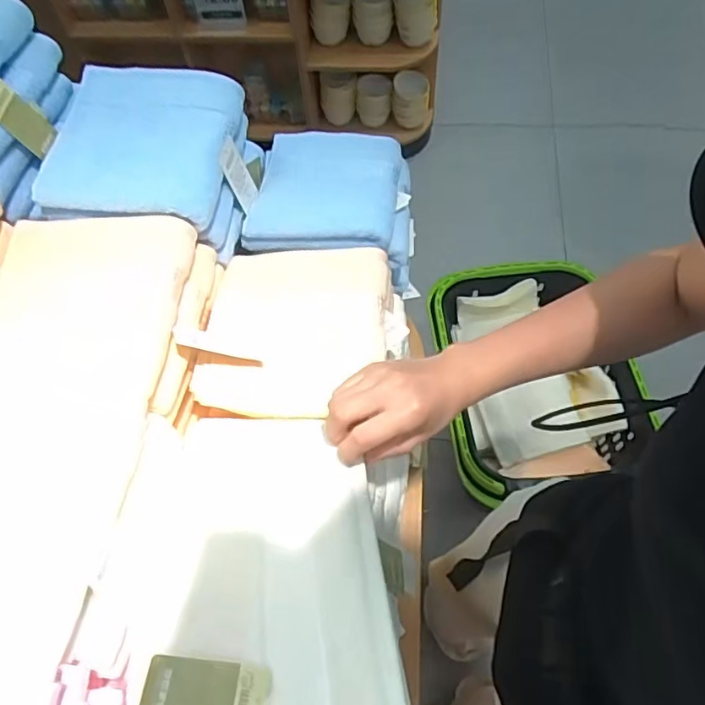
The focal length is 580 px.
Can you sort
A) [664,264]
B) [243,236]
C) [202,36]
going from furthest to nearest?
[202,36] > [243,236] > [664,264]

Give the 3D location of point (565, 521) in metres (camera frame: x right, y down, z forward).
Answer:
(0.170, 0.135, 0.457)

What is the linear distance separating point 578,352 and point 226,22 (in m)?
1.698

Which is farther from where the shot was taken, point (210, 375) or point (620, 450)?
point (620, 450)

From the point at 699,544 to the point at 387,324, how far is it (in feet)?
1.212

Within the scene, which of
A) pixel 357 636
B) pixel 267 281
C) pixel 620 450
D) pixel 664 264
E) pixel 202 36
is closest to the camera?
pixel 357 636

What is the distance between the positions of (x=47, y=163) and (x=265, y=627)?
445mm

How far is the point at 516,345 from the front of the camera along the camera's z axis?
450mm

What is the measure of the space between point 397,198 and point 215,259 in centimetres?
22.6

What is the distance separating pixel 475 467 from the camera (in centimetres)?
103.5

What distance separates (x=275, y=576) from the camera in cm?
40.4

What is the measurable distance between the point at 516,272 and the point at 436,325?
0.725ft

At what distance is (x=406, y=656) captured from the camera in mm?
703

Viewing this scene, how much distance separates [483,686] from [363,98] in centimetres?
165.2

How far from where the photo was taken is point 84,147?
534 mm

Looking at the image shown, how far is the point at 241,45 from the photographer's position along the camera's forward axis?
1694 millimetres

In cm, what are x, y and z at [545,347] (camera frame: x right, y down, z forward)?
(15.0, -0.4, 44.7)

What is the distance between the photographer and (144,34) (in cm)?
161.8

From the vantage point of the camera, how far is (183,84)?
0.594 metres

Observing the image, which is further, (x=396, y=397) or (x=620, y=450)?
(x=620, y=450)

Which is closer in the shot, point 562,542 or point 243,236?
point 562,542

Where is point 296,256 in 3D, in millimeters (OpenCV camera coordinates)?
(-58, -99, 591)

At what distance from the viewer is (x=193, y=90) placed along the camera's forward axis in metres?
0.592
